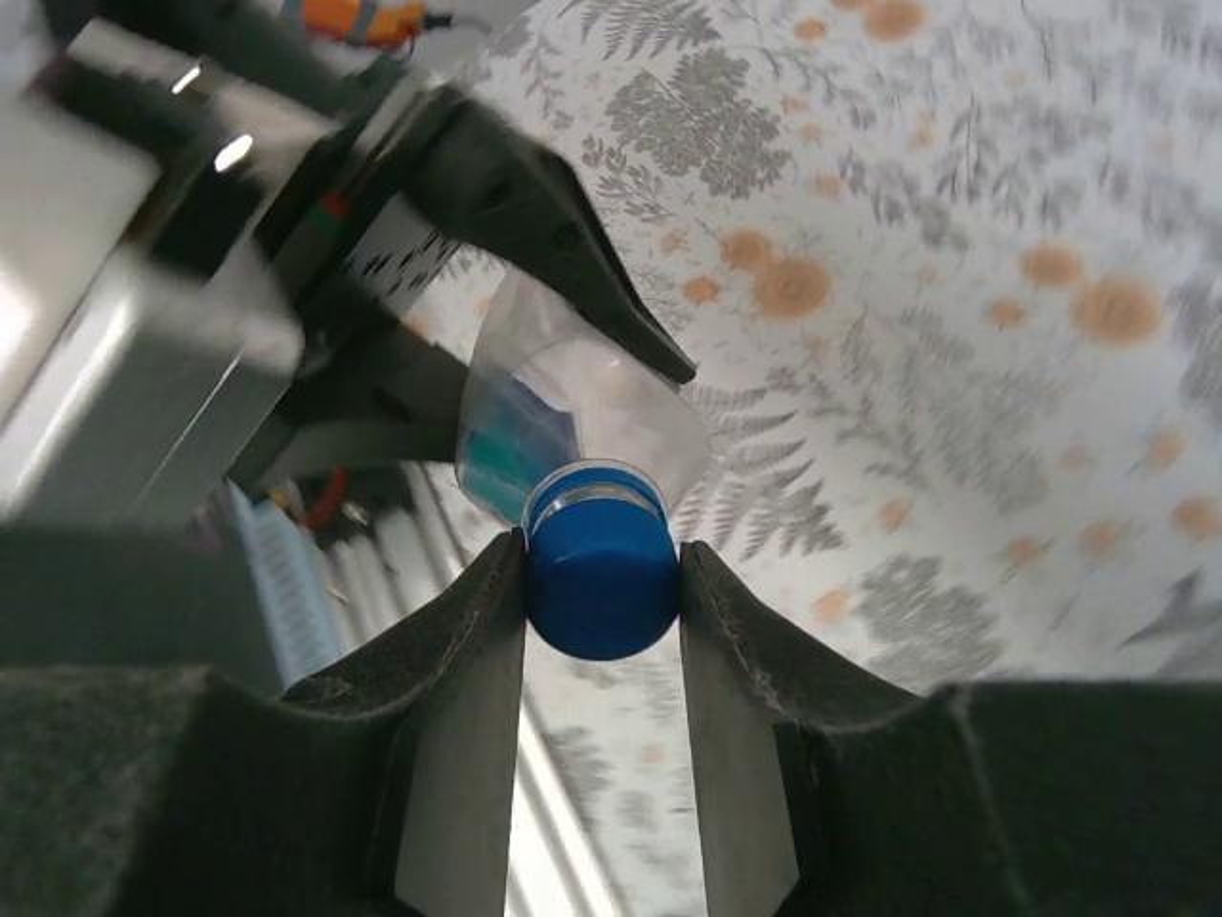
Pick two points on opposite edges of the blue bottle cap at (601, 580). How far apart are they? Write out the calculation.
Real size ≈ 3.8 cm
Endpoints: (597, 464), (604, 659)
Size in pixels = sqrt((604 - 597)^2 + (659 - 464)^2) = 195 px
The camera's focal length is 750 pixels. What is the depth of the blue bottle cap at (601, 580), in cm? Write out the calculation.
Distance = focal length * real size / size in pixels = 750 * 3.8 / 195 = 14.6 cm
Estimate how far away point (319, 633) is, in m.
0.47
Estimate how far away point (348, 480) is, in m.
0.49
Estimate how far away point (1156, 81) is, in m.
0.44
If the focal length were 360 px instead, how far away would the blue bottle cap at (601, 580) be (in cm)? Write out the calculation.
Distance = focal length * real size / size in pixels = 360 * 3.8 / 195 = 7.0 cm
